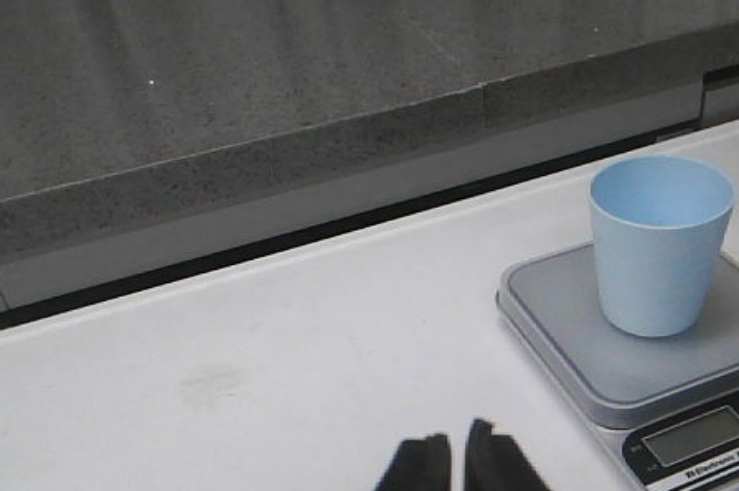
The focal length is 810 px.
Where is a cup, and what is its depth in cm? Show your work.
Position in the image: (658, 206)
Edge pixels: (662, 155), (662, 335)
Span in pixels = 335 - 155 = 180 px
Physical span ≈ 10.1 cm
Depth = focal length * physical span / span in pixels = 810 * 10.1 / 180 = 45.5 cm
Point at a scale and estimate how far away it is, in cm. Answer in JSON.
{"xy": [721, 406], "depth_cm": 43.7}
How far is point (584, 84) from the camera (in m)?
0.649
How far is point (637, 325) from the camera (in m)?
0.455
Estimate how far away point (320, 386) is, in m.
0.505
